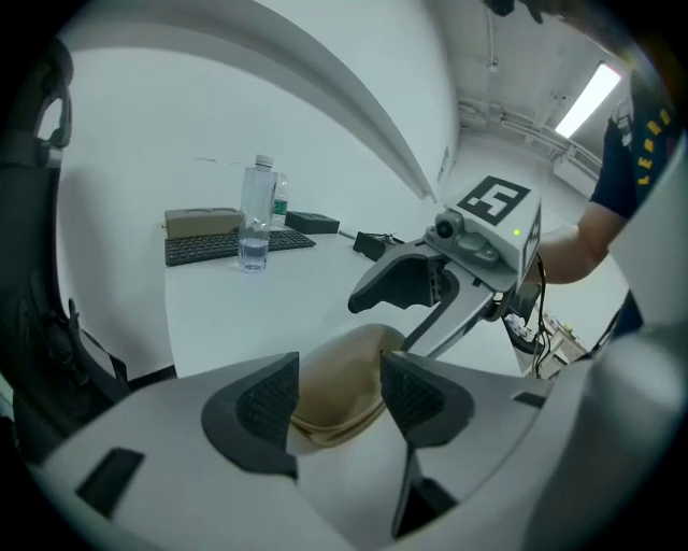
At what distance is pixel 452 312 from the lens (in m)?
0.105

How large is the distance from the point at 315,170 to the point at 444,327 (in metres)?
0.857

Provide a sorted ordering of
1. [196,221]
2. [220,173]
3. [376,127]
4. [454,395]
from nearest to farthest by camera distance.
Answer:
[454,395]
[196,221]
[220,173]
[376,127]

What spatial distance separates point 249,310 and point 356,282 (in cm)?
26.6

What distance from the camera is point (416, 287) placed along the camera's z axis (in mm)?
186

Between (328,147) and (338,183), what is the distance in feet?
0.695

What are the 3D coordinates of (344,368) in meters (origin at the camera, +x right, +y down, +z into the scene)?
(0.001, 0.075, 0.118)

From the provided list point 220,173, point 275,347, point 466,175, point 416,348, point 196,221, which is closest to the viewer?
point 416,348

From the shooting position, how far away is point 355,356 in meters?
0.118

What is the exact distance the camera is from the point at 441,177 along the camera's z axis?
202.2 centimetres

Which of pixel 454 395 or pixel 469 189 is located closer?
pixel 454 395

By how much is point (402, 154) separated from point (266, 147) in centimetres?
115.5

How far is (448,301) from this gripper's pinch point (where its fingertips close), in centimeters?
8.1

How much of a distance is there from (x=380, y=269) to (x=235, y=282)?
0.270 meters

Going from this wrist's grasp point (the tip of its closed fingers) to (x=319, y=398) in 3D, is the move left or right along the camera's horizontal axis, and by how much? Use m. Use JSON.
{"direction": "left", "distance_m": 0.026}

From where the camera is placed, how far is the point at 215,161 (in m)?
0.392

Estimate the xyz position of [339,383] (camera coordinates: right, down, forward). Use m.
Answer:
(-0.003, 0.083, 0.109)

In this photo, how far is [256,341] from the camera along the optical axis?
191mm

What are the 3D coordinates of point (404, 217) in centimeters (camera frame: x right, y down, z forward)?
(81.9, -74.8, 200.0)

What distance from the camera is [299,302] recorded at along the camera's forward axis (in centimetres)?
28.9

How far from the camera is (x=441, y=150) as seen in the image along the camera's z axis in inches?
61.74

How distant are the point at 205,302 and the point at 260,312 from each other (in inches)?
3.64

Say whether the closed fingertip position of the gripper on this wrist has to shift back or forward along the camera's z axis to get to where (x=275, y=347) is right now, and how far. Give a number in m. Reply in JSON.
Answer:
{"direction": "forward", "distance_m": 0.085}

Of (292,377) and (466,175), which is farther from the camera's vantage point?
(466,175)

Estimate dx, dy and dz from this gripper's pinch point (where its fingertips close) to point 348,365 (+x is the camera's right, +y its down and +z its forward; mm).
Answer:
(-3, 20, 12)

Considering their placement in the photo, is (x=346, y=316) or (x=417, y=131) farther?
(x=417, y=131)

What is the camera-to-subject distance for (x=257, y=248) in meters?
0.305
